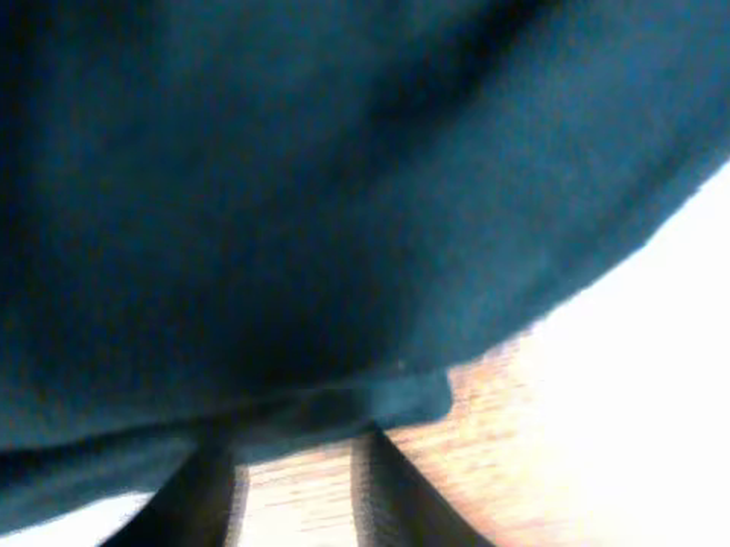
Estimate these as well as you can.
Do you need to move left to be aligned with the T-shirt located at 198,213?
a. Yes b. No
a
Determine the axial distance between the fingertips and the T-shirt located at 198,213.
5 mm
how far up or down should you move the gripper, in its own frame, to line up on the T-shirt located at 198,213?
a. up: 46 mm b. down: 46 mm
a
